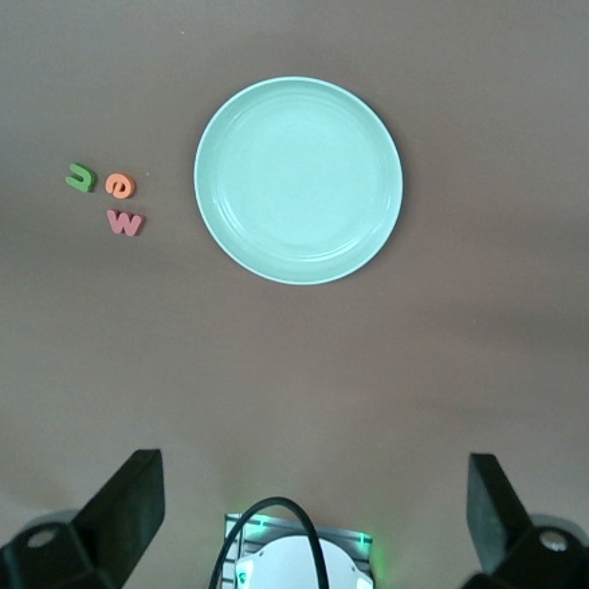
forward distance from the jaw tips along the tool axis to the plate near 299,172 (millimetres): 362
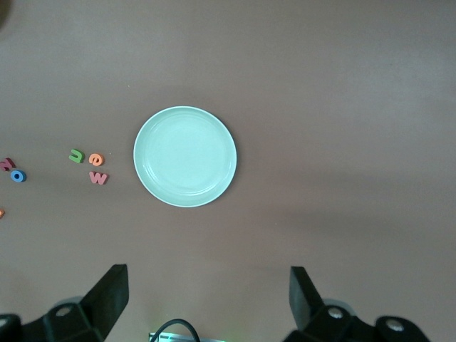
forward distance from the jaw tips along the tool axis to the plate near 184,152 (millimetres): 395
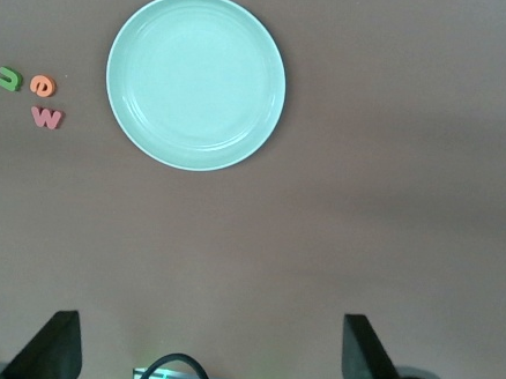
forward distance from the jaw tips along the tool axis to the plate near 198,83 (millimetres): 366
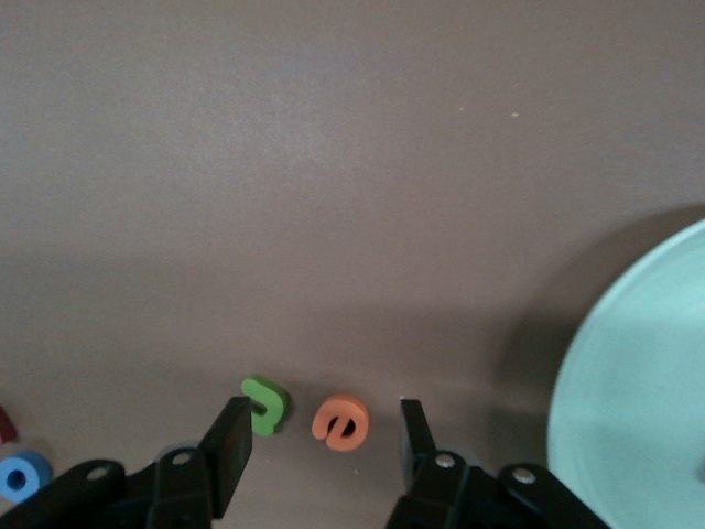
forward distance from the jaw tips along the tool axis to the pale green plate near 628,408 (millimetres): 23
